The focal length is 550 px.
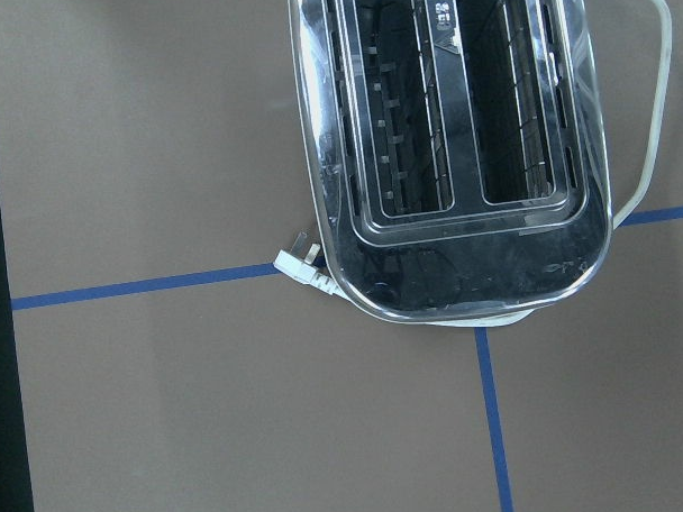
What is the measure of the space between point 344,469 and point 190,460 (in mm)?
126

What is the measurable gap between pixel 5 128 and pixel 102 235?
0.129m

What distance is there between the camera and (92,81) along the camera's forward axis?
1.621 feet

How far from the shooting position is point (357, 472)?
449mm

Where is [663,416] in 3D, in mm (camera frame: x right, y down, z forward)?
(265, 133, 430)

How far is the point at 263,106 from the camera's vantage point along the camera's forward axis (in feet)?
1.573

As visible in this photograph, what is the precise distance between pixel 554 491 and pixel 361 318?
0.696ft

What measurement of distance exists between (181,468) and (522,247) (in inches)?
13.51

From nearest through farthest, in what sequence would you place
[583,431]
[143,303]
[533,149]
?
[533,149], [583,431], [143,303]

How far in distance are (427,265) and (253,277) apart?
0.228 m

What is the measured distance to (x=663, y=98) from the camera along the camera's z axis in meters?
0.445

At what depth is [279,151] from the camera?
1.559 feet

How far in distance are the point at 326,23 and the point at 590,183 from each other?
16.0 centimetres

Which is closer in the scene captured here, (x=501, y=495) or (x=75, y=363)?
(x=501, y=495)

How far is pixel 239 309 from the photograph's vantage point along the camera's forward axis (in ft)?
1.534

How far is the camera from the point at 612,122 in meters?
0.450

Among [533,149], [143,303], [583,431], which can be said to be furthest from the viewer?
[143,303]

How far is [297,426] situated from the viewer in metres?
0.456

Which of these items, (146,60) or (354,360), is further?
(146,60)

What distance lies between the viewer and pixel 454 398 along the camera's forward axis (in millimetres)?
446

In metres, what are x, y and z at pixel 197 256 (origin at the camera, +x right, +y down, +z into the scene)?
(-0.120, 0.000, 0.474)

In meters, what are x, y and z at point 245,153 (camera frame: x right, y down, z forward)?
(-0.081, -0.088, 0.478)

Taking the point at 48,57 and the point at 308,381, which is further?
the point at 48,57
